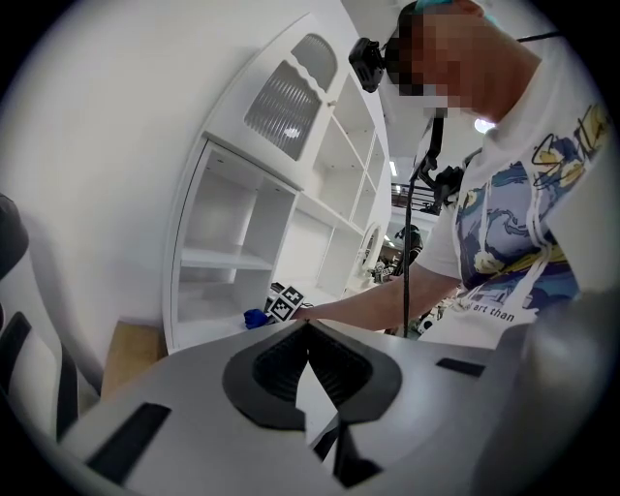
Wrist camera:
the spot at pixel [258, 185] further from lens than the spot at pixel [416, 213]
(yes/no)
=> no
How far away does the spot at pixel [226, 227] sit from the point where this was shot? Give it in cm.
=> 50.6
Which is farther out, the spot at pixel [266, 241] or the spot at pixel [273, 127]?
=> spot at pixel [266, 241]
